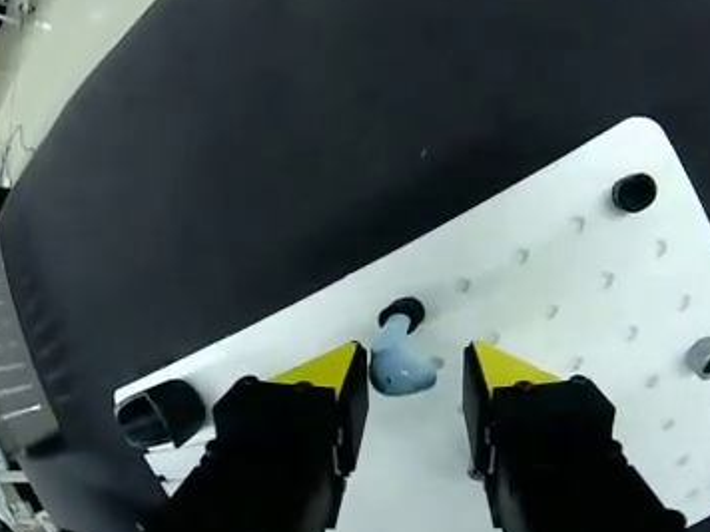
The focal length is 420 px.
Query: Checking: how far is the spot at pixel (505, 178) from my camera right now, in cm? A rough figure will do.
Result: roughly 12 cm
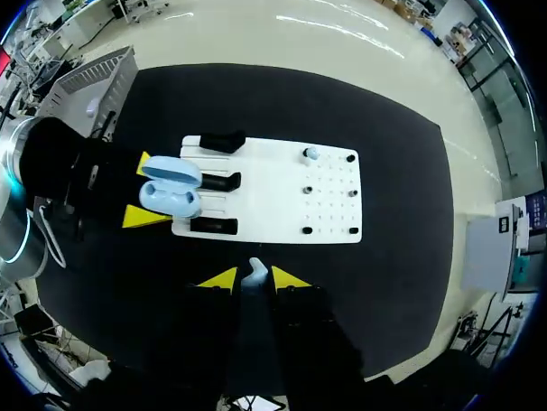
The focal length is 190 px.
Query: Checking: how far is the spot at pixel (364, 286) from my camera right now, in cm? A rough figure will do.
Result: roughly 28 cm
